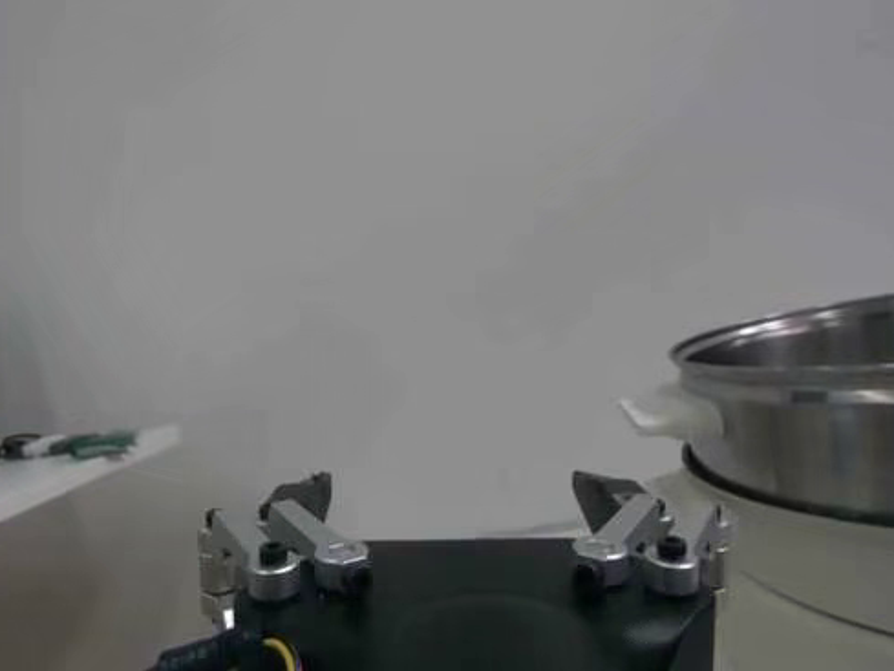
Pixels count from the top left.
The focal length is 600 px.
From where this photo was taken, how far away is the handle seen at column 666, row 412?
34.6 centimetres
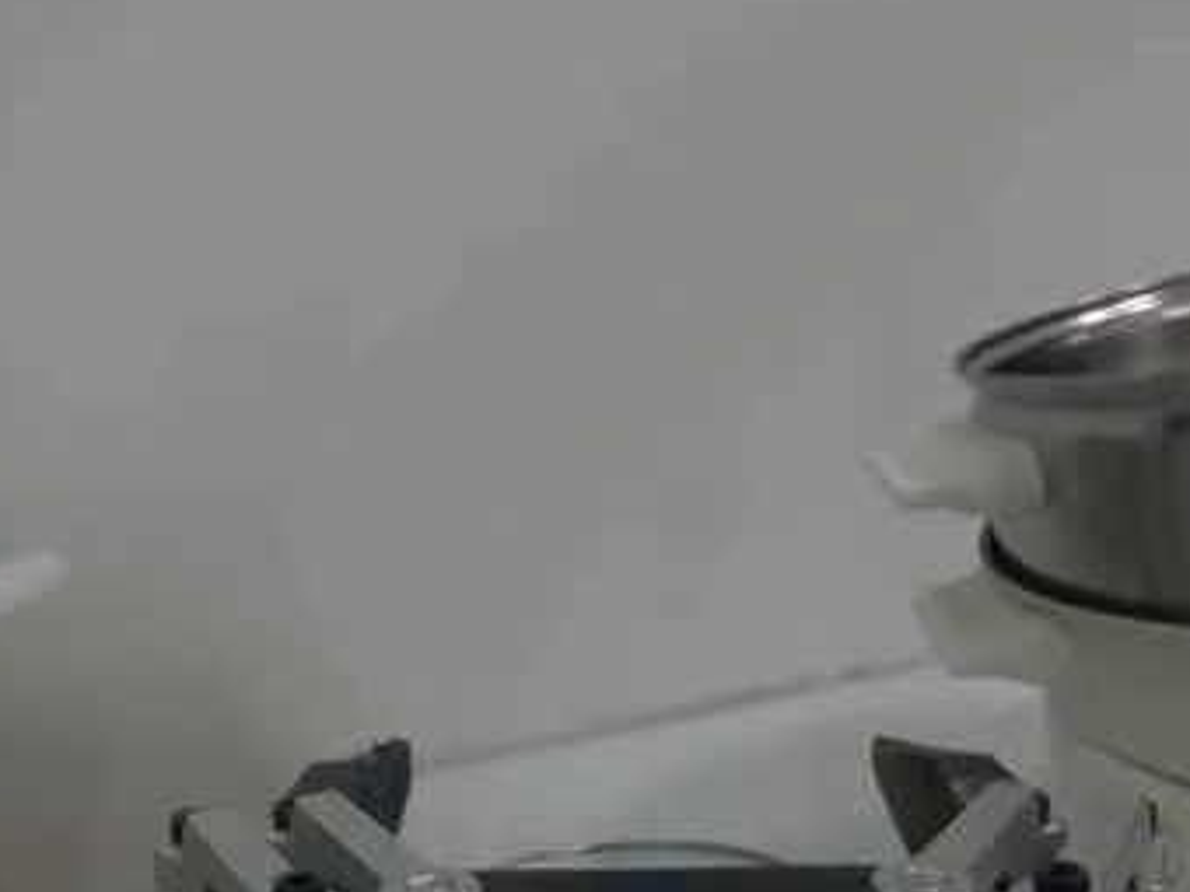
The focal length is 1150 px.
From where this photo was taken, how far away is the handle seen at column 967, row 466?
36.5 centimetres
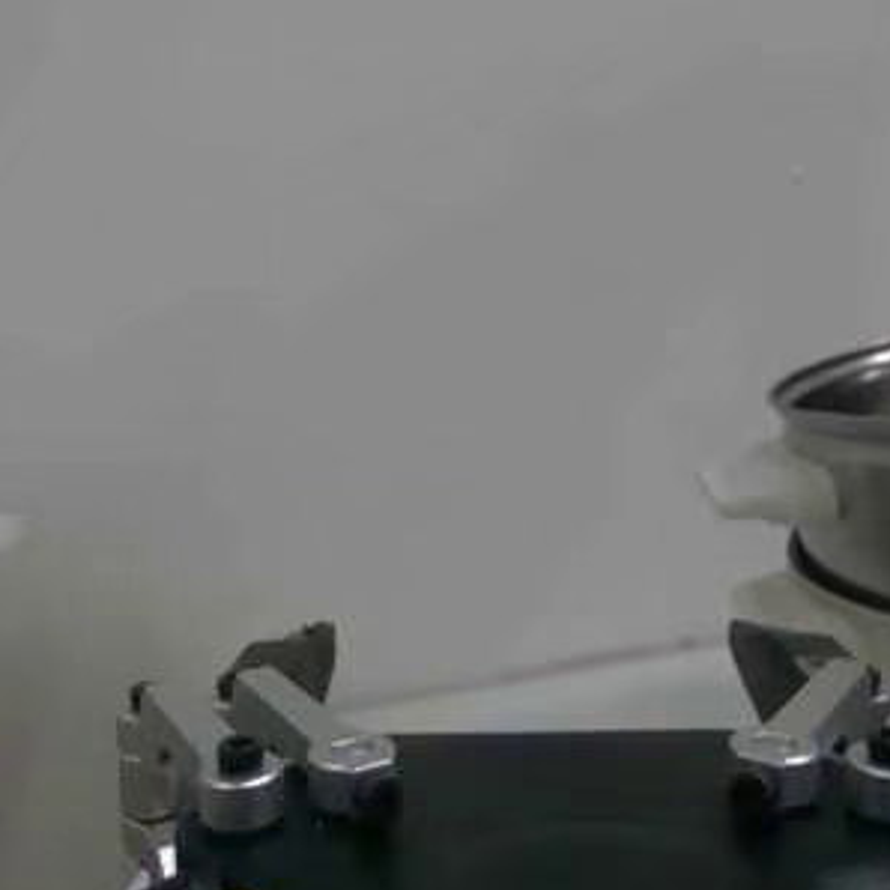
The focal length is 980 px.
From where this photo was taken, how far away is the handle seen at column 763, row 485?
38.0 centimetres
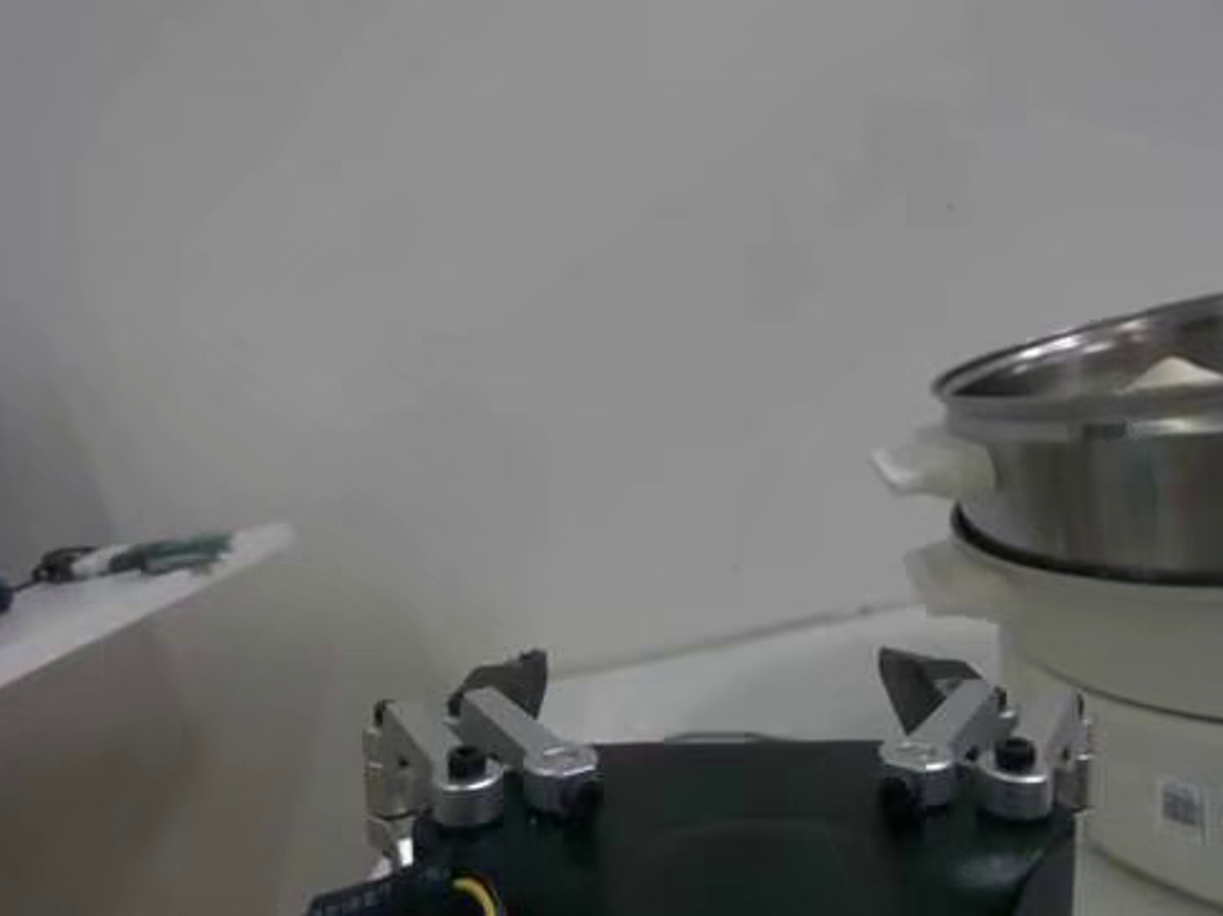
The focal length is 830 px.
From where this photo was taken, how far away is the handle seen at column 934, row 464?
36.4 centimetres
